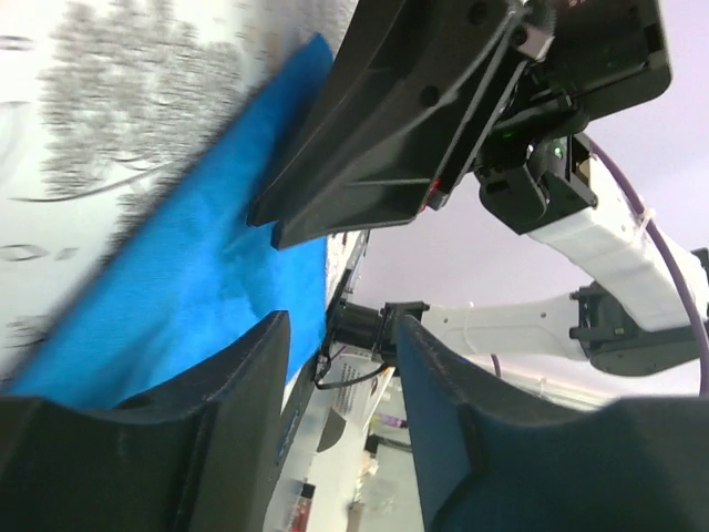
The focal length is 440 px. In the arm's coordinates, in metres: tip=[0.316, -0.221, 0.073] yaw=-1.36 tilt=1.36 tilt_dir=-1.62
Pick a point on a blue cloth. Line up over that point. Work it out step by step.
Blue cloth: pixel (197, 276)
Spot straight below the gripper: (191, 288)
Error right in the picture ≈ 0.005 m
Error up in the picture ≈ -0.001 m
Picture right, in the arm's axes = (cos(yaw), sin(yaw)) = (cos(-1.36), sin(-1.36)) = (0.209, -0.978)
Picture up, in the arm's axes = (-sin(yaw), cos(yaw)) = (0.978, 0.209)
Move = error right × picture right + error up × picture up = 0.005 × (0.209, -0.978) + (-0.001) × (0.978, 0.209) = (0.000, -0.005) m
Goal = tip + move = (0.316, -0.221) + (0.000, -0.005) = (0.316, -0.226) m
Distance to move = √(0.000² + (-0.005)²) = 0.005 m
Lined up to begin with (within 0.02 m)? 0.005 < 0.02, so yes
